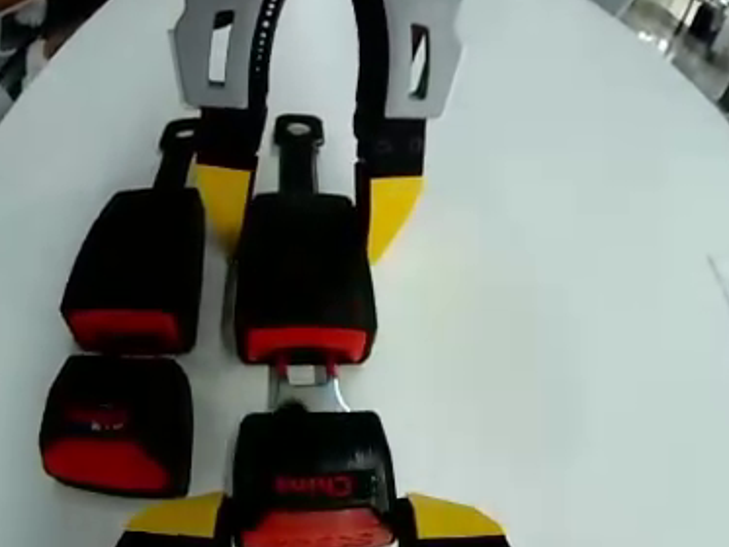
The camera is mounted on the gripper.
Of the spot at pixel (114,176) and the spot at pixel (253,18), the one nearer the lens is the spot at pixel (253,18).
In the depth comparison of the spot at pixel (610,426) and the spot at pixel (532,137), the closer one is the spot at pixel (610,426).
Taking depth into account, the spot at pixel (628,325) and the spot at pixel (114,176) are 0.310 m apart.
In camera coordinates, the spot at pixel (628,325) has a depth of 0.210 m.
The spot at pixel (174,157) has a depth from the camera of 0.208 m.
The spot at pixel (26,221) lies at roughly 0.173 m from the camera.
